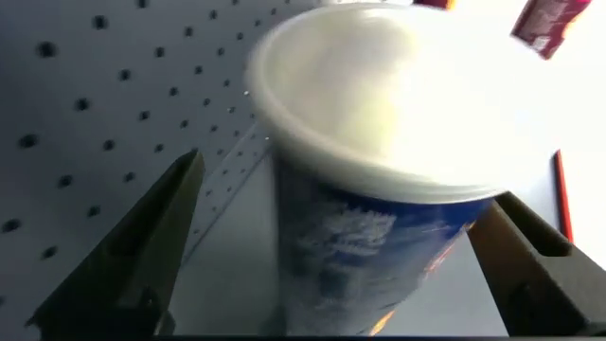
[request] Give the depth of the spot at pixel (148,35) relative to the camera. Roughly is fine.
[reply] 158 mm
[request] Who's farther from the camera here, the spot at pixel (588,238) or the spot at pixel (116,294)?
[reply] the spot at pixel (588,238)
[request] Is it the case that the spot at pixel (148,99) is closer to the camera than the spot at pixel (44,190)?
[reply] no
[request] The spot at pixel (221,130) — depth? Roughly is fine.
[reply] 248 mm
[request] How far does the spot at pixel (74,85) lie from the point of view of this shot? Roughly is fine.
[reply] 135 mm
[request] Calculate the distance from the spot at pixel (221,130) to the spot at pixel (148,99). Roughly is fine.
[reply] 79 mm
[request] how far the spot at pixel (116,294) from the spot at pixel (148,35)
Roughly is fine.
[reply] 138 mm
